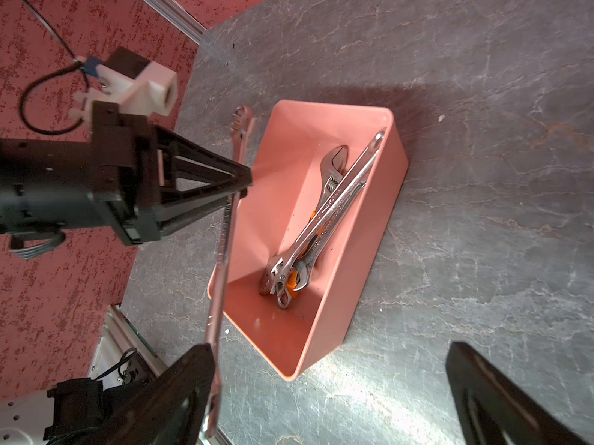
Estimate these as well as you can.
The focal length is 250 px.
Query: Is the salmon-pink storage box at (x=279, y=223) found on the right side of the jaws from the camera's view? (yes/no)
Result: No
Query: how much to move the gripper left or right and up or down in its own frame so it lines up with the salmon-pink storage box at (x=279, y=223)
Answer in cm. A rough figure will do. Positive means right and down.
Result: -7, 8
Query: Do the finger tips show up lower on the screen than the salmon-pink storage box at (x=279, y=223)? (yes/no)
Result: Yes
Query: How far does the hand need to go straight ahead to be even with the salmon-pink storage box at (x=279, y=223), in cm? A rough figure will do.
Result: 25
